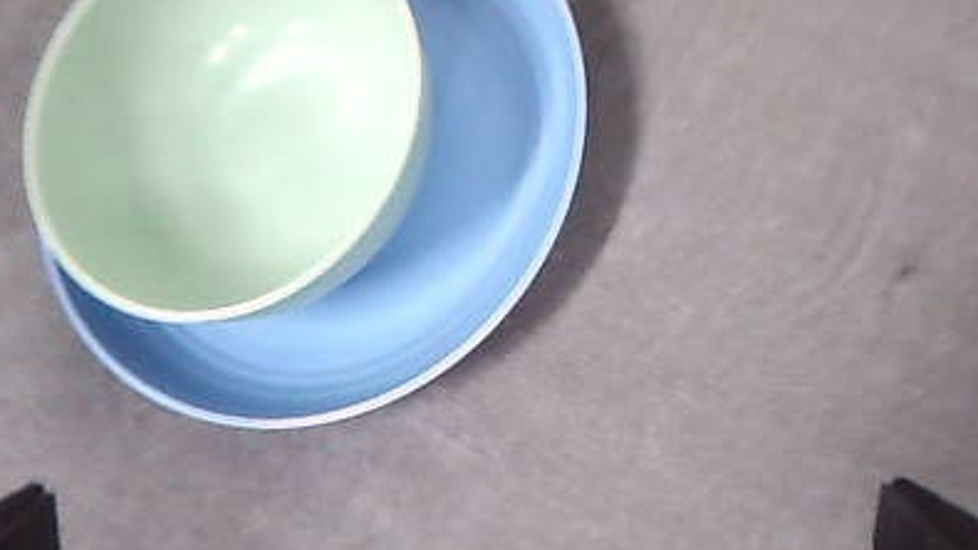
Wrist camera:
Tell me how far the end effector's fingertips are from the bowl at pixel x=226, y=107. Use centimeters. Number only. Answer: 31
